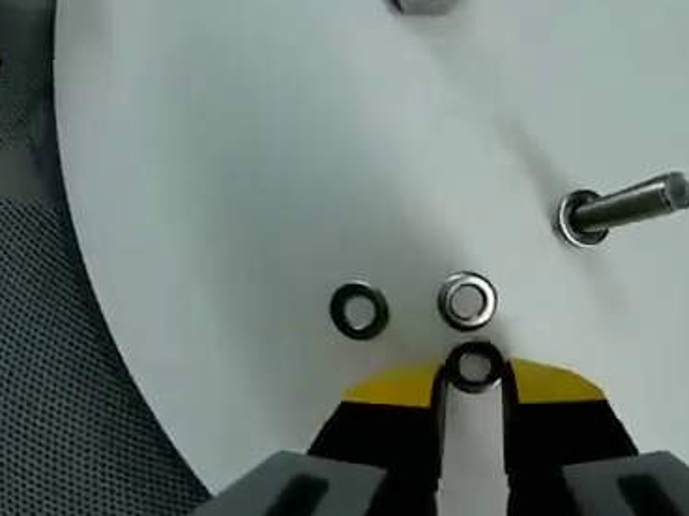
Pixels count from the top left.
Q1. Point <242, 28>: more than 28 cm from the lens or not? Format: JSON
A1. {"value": false}

